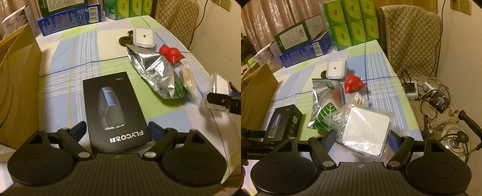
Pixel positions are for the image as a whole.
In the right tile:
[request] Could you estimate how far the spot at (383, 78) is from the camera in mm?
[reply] 318
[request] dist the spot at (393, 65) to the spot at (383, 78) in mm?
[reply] 428
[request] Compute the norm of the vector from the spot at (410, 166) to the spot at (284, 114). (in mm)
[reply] 280
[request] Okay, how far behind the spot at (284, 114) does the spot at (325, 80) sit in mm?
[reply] 93
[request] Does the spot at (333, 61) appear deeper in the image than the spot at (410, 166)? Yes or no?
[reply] Yes.
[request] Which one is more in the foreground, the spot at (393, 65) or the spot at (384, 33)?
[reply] spot at (384, 33)
